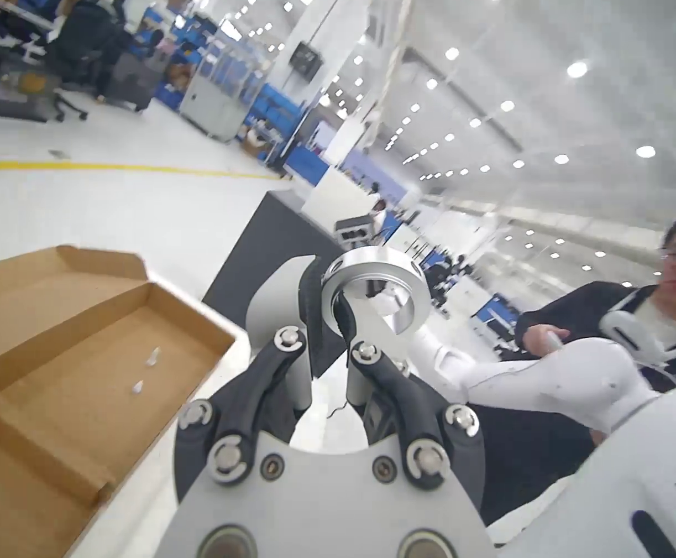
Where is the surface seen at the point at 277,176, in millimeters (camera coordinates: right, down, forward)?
(-1341, -2259, 5786)

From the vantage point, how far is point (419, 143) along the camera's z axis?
669.8 cm

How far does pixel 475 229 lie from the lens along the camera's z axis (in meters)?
6.433

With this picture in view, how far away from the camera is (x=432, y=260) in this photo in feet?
19.317

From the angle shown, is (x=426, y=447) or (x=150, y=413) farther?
(x=150, y=413)

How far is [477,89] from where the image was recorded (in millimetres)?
4810

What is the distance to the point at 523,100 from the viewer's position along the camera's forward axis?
431.3 cm

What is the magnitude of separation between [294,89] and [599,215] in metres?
6.382

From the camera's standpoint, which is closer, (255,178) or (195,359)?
(195,359)

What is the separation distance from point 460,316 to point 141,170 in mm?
5611

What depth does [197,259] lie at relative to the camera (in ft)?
6.783

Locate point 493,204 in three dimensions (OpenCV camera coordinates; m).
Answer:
(3.870, -1.846, 6.636)

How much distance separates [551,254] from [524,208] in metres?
1.232

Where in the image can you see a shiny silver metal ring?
(364, 263)

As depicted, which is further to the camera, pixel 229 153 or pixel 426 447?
pixel 229 153

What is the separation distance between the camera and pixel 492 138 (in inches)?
216.86

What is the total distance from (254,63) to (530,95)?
4613mm

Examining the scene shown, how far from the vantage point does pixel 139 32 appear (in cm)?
336.0
